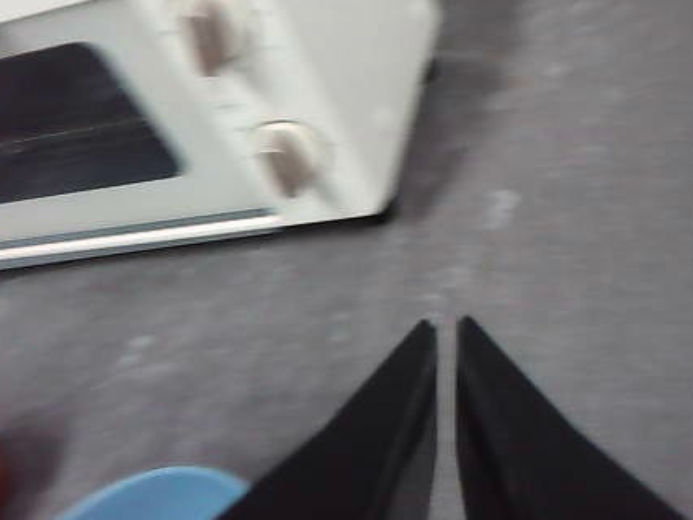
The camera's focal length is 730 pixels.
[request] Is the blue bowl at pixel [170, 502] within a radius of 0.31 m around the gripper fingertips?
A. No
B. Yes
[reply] B. Yes
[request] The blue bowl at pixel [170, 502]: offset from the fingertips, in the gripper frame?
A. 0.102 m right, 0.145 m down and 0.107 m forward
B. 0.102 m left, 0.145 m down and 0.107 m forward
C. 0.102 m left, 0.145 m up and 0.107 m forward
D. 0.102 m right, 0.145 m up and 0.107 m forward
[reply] B. 0.102 m left, 0.145 m down and 0.107 m forward
